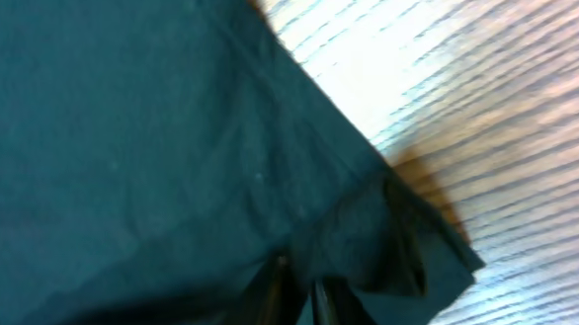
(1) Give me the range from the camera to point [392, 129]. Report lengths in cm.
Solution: 15.5 cm, roughly.
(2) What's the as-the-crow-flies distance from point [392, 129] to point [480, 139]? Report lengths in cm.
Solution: ~3.9 cm
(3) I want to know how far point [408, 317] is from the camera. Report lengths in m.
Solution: 0.166 m from the camera.
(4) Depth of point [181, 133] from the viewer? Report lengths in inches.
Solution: It's 7.3 in away.
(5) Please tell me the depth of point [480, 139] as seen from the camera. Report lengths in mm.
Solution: 143 mm from the camera.
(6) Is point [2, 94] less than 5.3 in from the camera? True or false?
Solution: false
